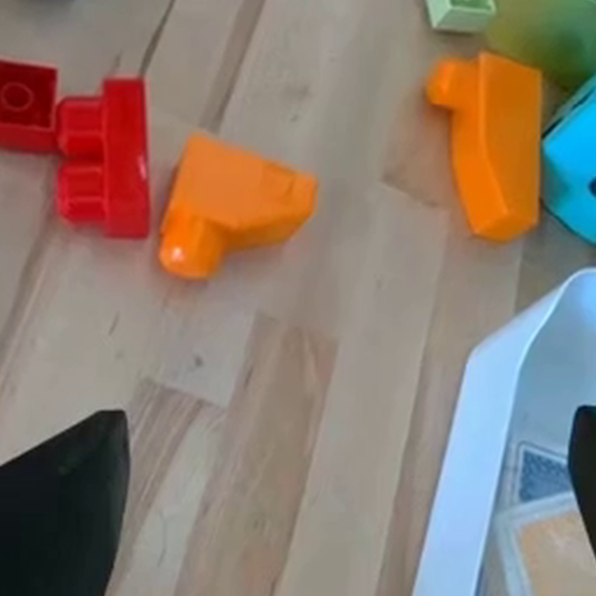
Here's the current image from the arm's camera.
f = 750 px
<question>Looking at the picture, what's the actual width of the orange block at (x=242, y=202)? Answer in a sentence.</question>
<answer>From the image, the width of the orange block at (x=242, y=202) is estimated at 5.7 centimeters.</answer>
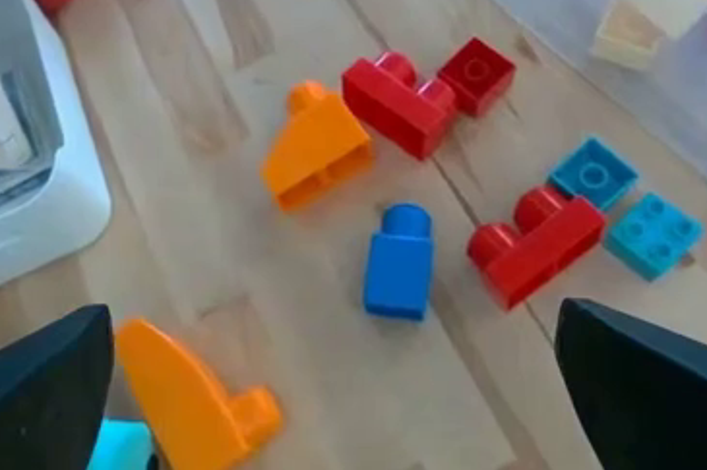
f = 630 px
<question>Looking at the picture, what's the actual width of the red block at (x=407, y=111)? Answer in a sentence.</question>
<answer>From the image, the width of the red block at (x=407, y=111) is estimated at 4.2 centimeters.</answer>
